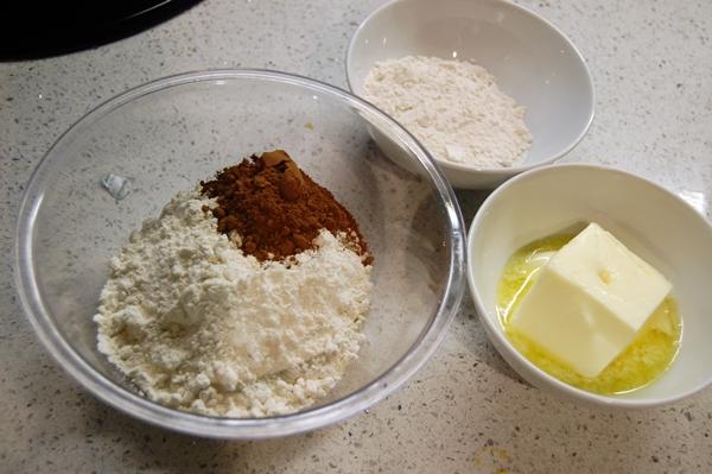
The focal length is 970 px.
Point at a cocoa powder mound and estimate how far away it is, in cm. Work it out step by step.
Pixel: (277, 208)
Edge pixels: (201, 182), (364, 240)
Size in pixels = √((364 - 201)² + (240 - 182)²) = 173 px
Actual size ≈ 8.6 cm
Depth = focal length · actual size / size in pixels = 970 · 8.6 / 173 = 48.2 cm
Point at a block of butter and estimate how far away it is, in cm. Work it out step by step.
Pixel: (590, 301)
Edge pixels: (539, 345), (640, 258)
Size in pixels = √((640 - 539)² + (345 - 258)²) = 133 px
Actual size ≈ 6.5 cm
Depth = focal length · actual size / size in pixels = 970 · 6.5 / 133 = 47.4 cm
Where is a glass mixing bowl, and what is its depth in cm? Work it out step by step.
Pixel: (186, 156)
Edge pixels: (23, 209), (461, 241)
Size in pixels = √((461 - 23)² + (241 - 209)²) = 439 px
Actual size ≈ 22.5 cm
Depth = focal length · actual size / size in pixels = 970 · 22.5 / 439 = 49.7 cm
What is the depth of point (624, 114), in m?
0.636
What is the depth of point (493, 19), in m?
0.627
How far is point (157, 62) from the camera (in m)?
0.595
